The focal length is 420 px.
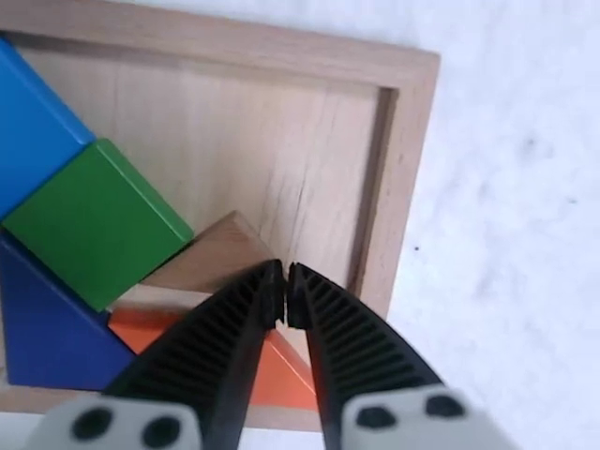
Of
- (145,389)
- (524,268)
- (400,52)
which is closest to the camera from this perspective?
(145,389)

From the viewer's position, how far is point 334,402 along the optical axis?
7.9 cm

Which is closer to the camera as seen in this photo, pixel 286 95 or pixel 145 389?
pixel 145 389

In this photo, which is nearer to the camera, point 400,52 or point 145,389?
point 145,389

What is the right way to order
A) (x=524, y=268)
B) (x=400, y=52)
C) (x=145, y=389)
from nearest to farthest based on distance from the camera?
(x=145, y=389)
(x=400, y=52)
(x=524, y=268)

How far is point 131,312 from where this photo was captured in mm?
126

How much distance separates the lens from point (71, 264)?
0.115 metres

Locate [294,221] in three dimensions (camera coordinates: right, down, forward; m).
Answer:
(-0.005, -0.001, 0.123)

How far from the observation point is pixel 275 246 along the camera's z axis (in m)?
0.125

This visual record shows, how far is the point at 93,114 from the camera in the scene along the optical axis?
113mm

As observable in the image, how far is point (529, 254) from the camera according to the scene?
0.131m

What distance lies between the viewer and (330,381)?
3.30 inches

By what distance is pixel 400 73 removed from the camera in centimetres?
10.9

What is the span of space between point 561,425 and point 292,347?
0.100 metres

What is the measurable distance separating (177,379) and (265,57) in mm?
78

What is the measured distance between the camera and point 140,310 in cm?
12.7

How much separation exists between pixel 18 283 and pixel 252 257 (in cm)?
6.4

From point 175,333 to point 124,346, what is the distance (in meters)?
0.038

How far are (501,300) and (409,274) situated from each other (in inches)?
1.23

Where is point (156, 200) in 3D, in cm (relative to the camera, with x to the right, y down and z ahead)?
(-4.2, -0.7, 11.5)

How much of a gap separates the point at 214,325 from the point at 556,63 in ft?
0.375

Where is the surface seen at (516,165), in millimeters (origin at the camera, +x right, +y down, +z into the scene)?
(60, -17, 123)
